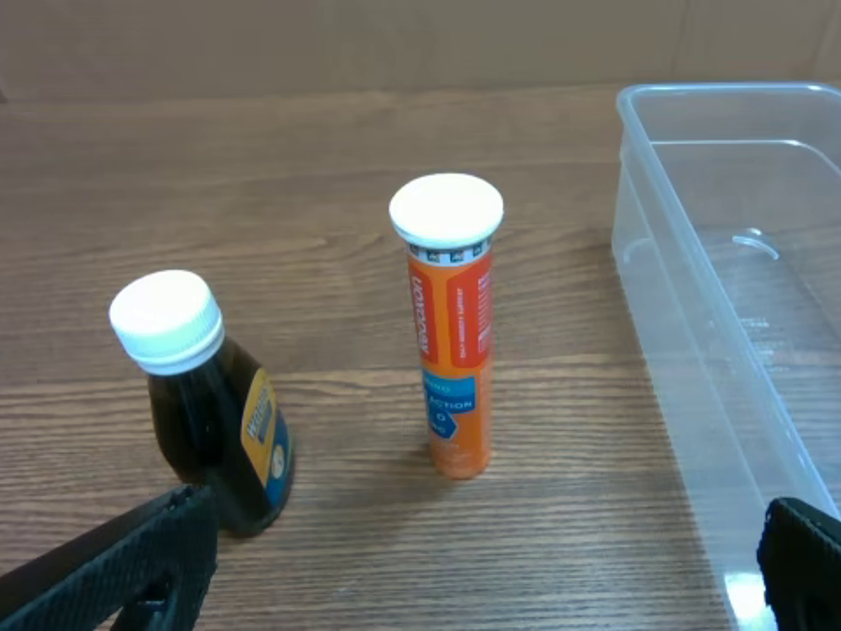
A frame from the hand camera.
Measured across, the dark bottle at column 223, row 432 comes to 4.2 centimetres.
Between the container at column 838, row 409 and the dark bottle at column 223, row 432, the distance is 28.0 centimetres.
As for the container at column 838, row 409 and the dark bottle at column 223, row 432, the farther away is the container.
